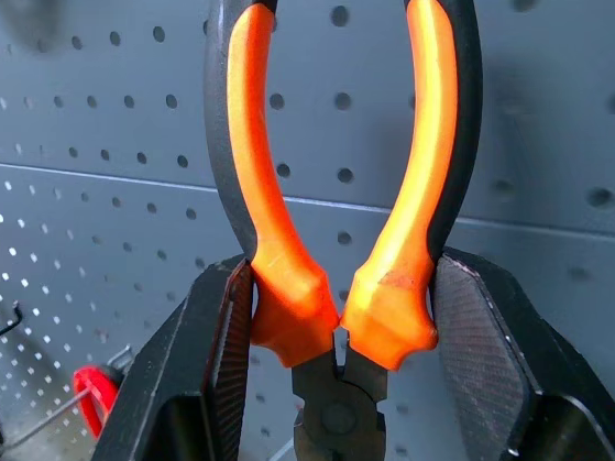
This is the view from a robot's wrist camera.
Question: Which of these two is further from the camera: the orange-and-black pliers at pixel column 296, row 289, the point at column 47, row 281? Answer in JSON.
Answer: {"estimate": "point at column 47, row 281"}

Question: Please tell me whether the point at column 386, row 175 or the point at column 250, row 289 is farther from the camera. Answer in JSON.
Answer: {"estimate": "point at column 386, row 175"}

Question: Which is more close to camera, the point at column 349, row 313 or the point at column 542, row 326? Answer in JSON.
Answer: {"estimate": "point at column 542, row 326"}

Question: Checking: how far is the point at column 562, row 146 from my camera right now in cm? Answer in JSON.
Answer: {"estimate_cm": 12.4}

